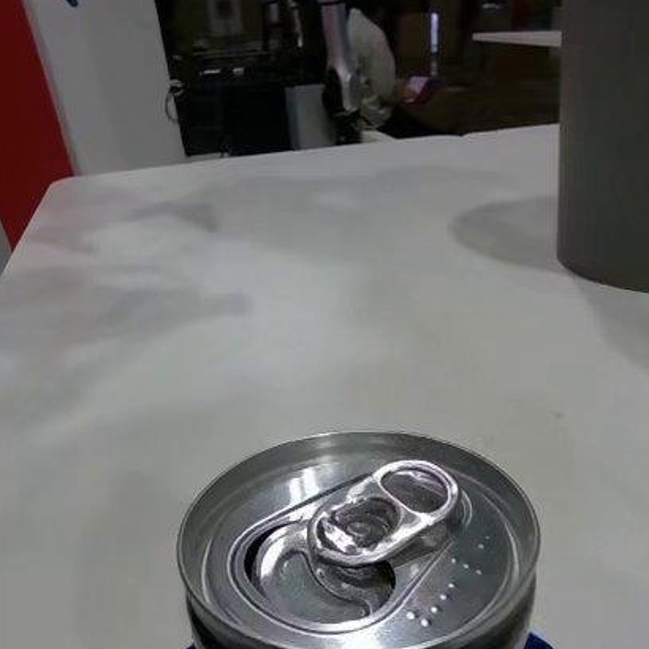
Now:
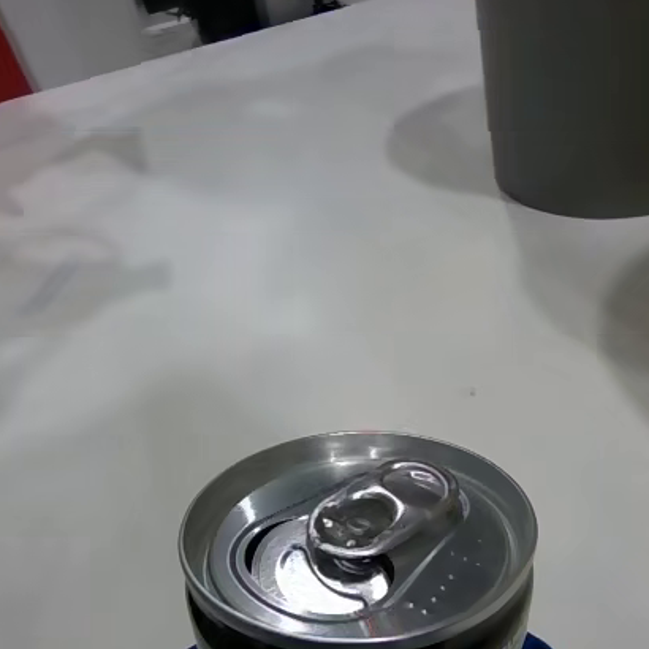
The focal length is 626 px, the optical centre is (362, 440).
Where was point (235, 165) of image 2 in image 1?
[305, 234]
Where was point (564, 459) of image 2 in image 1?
out of view
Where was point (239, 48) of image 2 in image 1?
[300, 159]
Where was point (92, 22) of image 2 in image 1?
[141, 150]
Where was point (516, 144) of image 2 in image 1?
[591, 223]
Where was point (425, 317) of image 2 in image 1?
[513, 353]
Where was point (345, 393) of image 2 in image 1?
[443, 405]
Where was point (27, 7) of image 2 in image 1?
[87, 131]
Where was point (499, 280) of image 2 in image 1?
[581, 332]
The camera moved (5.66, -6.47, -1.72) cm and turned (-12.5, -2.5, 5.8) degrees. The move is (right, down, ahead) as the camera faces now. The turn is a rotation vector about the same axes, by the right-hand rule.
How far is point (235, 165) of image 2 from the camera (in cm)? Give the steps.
Match in image 1: (305, 234)
Lens distortion: small
Corrected for the turn = (305, 234) rotated by (12.5, 2.5, -5.8) degrees = (298, 76)
Disparity in y = 76 - 165 = -89 px
Pixels from centre = 76 - 440 = -364 px
Depth = (focal length × move down - pixels from centre × move ahead) / disparity = (626 × (-6.47) - (-364) × (-1.72)) / (-89) = (-4050.22 - 626.08) / (-89) = -4676.3 / (-89) = 52.5 cm
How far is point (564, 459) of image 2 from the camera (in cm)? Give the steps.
Match in image 1: out of view, so can't triangulate
Depth by eye ≈ 26.5 cm
